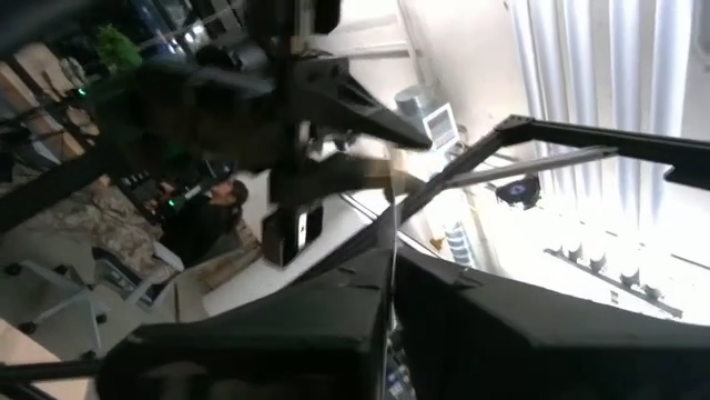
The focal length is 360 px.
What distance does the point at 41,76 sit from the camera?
1.587m

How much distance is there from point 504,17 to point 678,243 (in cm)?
155.0

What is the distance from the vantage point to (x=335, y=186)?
21.6 centimetres

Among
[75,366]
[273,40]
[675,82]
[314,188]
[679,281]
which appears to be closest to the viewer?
[273,40]

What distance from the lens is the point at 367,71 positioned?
394.4cm

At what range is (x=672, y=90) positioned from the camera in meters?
1.256

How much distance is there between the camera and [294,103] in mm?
194

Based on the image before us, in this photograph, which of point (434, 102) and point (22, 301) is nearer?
point (22, 301)

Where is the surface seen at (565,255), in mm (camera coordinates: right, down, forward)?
(1327, 329, 2278)

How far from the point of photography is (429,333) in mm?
73

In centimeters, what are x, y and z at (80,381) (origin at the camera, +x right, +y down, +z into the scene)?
(-53.3, 34.3, 68.4)

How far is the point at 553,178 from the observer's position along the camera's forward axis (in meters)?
2.013

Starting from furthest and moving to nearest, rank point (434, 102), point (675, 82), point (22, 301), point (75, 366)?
1. point (434, 102)
2. point (22, 301)
3. point (675, 82)
4. point (75, 366)

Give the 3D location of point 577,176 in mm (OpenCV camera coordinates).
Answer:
(1168, -145, 1892)

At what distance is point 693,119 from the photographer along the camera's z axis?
4.219 feet

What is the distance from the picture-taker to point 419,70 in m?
3.141

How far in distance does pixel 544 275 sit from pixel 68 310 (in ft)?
11.747

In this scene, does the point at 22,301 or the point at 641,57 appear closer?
the point at 641,57

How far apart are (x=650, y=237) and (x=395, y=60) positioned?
2553 mm

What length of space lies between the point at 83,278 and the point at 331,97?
111.76 inches

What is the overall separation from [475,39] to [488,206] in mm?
1573

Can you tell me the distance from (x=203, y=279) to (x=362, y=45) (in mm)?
3347

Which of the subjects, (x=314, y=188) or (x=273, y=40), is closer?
(x=273, y=40)
